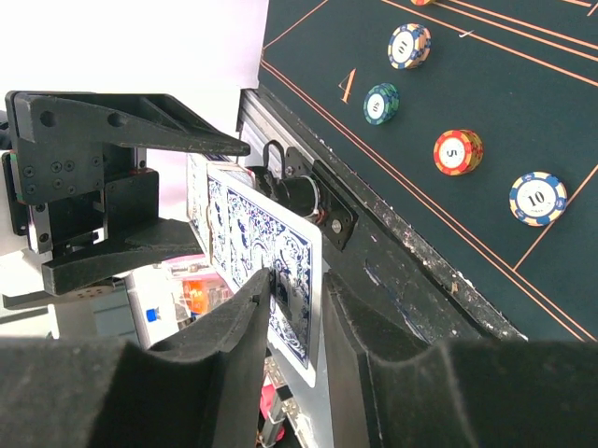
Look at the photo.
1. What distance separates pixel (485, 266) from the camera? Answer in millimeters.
~342 millimeters
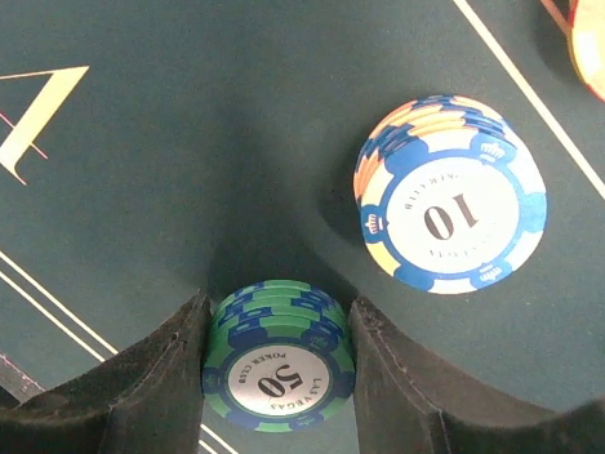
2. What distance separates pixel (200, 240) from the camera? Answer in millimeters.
~150 millimeters
